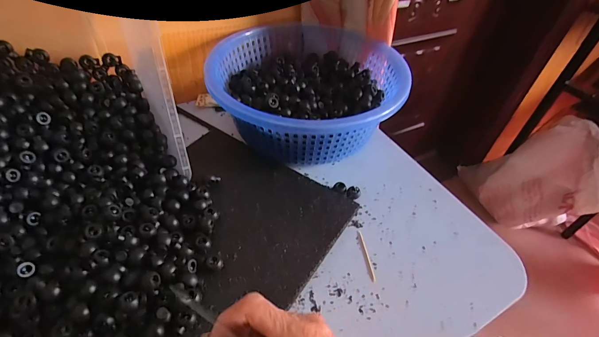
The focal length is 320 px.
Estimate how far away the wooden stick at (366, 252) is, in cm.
36.3
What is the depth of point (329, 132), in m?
0.430
